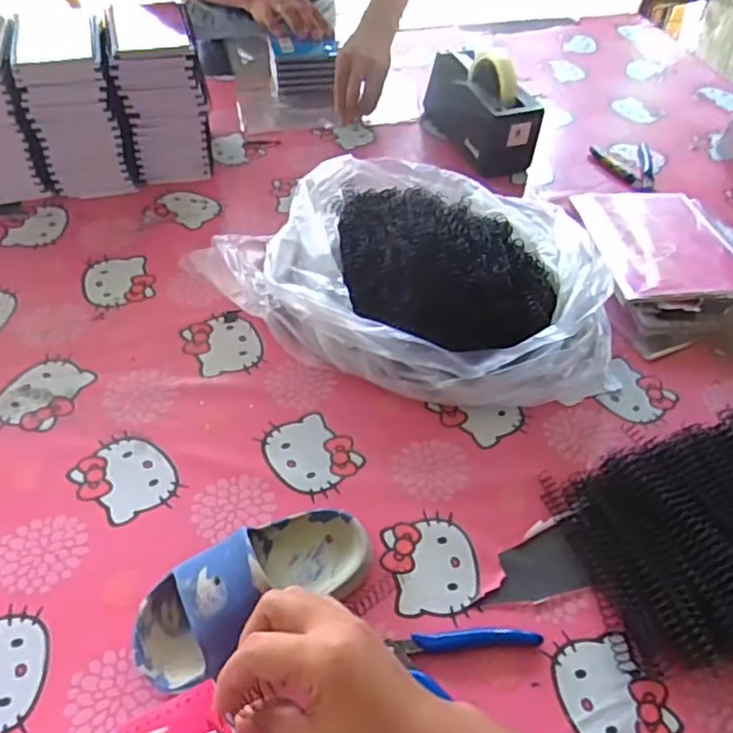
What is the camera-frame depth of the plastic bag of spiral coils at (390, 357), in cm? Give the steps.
Opposite edges: (193, 253), (615, 390)
Real size across the view ≈ 44.7 cm
Apparent size = sqrt((615 - 193)^2 + (390 - 253)^2) = 444 px
Focal length ≈ 640 px
Depth = focal length * real size / apparent size = 640 * 44.7 / 444 = 64.4 cm
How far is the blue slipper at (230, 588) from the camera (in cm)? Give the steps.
Opposite edges: (135, 662), (360, 523)
Real size across the view ≈ 18.9 cm
Apparent size = sqrt((360 - 135)^2 + (662 - 523)^2) = 264 px
Depth = focal length * real size / apparent size = 640 * 18.9 / 264 = 45.8 cm
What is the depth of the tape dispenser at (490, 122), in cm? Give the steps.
Opposite edges: (430, 74), (533, 157)
Real size across the view ≈ 18.2 cm
Apparent size = sqrt((533 - 430)^2 + (157 - 74)^2) = 132 px
Depth = focal length * real size / apparent size = 640 * 18.2 / 132 = 88.2 cm
